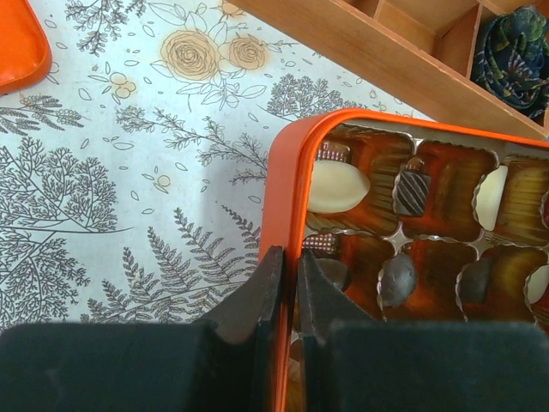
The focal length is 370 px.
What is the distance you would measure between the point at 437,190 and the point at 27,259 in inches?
8.70

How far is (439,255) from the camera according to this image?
0.624 feet

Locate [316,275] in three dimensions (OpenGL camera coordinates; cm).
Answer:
(1.3, -2.1, -11.1)

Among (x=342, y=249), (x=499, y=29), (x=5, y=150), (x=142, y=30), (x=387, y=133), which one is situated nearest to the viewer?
(x=387, y=133)

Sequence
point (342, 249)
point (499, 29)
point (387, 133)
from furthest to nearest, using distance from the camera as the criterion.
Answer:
1. point (499, 29)
2. point (342, 249)
3. point (387, 133)

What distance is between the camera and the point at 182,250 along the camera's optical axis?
0.745ft

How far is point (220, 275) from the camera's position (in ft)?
0.756

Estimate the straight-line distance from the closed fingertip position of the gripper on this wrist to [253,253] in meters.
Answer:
0.094

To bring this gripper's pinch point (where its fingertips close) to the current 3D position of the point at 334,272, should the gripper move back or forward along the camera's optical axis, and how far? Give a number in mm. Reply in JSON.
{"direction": "forward", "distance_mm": 30}

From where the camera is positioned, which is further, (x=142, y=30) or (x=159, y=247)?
(x=142, y=30)

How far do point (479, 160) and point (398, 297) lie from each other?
0.080 m

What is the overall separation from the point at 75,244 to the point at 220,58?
0.155 meters

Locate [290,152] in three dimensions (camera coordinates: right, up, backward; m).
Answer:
(0.006, 0.021, -0.146)

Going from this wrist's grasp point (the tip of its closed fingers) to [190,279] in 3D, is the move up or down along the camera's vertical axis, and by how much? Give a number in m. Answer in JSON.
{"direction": "down", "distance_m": 0.024}

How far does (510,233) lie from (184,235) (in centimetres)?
18.8

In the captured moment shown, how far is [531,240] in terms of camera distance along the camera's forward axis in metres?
0.189

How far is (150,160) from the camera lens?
23.4 cm

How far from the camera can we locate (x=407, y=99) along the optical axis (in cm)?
30.5

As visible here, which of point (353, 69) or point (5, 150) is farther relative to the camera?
point (353, 69)

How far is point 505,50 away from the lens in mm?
267

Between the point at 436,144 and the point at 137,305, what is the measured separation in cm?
18.1

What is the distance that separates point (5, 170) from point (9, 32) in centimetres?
8.2

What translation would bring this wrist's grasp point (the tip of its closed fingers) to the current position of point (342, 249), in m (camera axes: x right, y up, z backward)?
(0.027, -0.001, -0.034)

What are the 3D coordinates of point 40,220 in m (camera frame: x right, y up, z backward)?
(-0.128, -0.008, -0.208)

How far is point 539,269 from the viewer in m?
0.189

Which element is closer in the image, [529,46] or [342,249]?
[342,249]

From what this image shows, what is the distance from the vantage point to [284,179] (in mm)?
151
